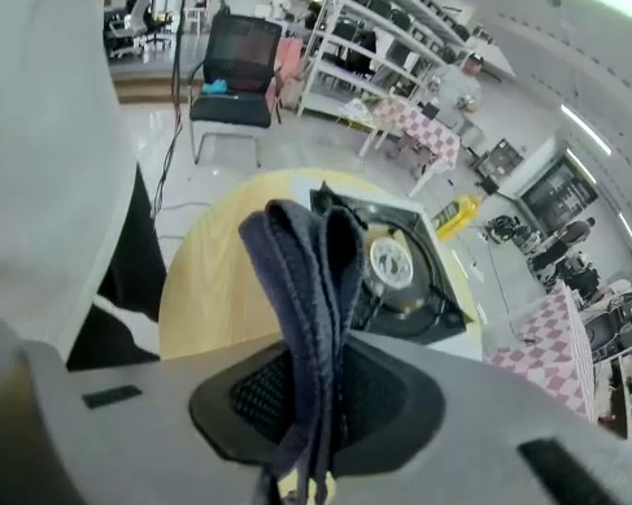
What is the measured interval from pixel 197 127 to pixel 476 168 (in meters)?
6.563

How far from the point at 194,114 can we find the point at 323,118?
77.65 inches

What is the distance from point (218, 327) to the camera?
22.0 centimetres

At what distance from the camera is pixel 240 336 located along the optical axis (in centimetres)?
22.4

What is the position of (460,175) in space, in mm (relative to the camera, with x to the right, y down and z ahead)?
(3045, -1554, 3337)

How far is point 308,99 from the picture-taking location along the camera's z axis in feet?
6.761

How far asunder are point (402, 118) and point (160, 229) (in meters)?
2.124

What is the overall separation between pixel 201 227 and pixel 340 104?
9.655 feet

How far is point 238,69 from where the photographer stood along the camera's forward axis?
3.092 ft

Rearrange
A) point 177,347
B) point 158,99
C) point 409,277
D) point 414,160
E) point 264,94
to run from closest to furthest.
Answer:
point 177,347, point 409,277, point 264,94, point 158,99, point 414,160

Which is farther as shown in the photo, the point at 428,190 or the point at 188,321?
the point at 428,190

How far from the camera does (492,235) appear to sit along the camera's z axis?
2320 mm

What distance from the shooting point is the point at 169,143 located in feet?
3.952

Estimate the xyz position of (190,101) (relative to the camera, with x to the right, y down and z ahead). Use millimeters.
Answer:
(-739, -848, 818)

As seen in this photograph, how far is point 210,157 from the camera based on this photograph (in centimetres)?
128.5

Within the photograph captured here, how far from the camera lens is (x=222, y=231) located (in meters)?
0.276

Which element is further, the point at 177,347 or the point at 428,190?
the point at 428,190

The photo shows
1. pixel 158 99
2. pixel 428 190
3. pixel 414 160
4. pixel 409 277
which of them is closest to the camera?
pixel 409 277

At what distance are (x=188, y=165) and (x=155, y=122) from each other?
78.2 centimetres

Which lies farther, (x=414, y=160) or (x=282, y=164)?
(x=414, y=160)

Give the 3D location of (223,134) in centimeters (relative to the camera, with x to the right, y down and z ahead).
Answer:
(-83.4, -103.7, 146.2)

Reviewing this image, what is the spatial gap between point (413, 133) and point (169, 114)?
7.834ft

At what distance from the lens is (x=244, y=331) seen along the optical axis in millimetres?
229
